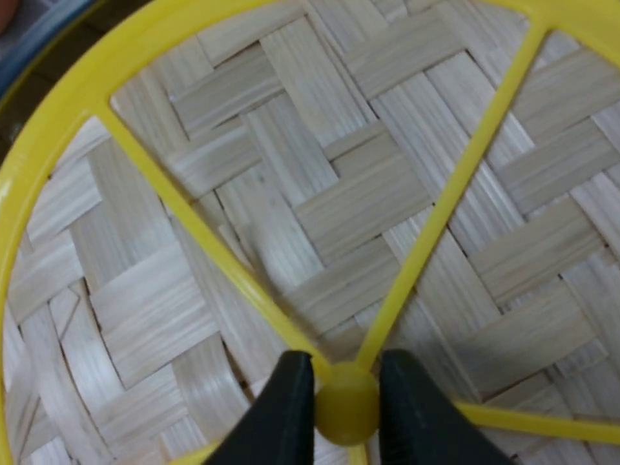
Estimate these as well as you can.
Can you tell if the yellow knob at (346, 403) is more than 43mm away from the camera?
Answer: Yes.
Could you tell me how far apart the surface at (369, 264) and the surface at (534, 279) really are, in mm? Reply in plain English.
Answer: Roughly 35mm in a straight line.
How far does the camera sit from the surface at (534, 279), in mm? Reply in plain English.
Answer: 123mm, roughly.
